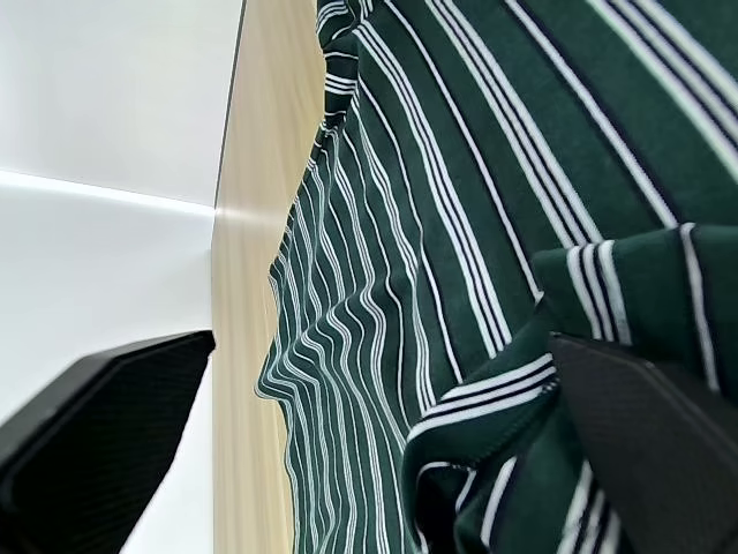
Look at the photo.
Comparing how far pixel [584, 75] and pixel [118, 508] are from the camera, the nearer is pixel [118, 508].
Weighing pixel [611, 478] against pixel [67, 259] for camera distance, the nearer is pixel [611, 478].
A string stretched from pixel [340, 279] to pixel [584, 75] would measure sixteen centimetres.
